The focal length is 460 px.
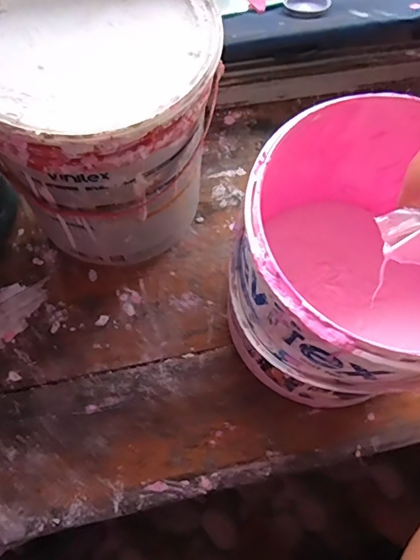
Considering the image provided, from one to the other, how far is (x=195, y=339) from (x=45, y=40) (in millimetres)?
264

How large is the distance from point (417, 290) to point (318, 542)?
802 millimetres

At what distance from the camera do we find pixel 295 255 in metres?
0.389

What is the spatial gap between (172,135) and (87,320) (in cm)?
20.1

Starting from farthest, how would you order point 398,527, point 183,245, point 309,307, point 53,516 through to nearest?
1. point 398,527
2. point 183,245
3. point 53,516
4. point 309,307

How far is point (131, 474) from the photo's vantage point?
0.382 meters

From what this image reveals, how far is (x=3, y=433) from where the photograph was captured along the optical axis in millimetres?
386

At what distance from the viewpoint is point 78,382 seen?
1.333ft

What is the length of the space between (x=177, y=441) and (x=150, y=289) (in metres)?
0.140

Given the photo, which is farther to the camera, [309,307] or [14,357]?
[14,357]

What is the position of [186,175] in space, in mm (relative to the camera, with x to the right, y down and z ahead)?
(-19, -85, 378)

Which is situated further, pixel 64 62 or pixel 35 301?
pixel 35 301

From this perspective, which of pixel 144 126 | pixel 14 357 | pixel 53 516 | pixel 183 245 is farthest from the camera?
pixel 183 245

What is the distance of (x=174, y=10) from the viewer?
1.022 feet

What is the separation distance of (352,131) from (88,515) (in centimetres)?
35.6

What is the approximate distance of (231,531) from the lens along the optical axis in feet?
3.102

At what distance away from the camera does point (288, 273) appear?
39.0 cm

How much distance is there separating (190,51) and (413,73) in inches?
13.97

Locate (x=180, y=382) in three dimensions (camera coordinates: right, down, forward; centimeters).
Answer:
(-2.6, 9.2, 41.1)

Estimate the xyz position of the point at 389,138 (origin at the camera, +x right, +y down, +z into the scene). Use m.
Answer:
(0.129, -0.102, 0.337)

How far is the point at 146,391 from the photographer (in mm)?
406

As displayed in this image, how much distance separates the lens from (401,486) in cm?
102.7

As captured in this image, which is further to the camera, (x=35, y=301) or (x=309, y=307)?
(x=35, y=301)
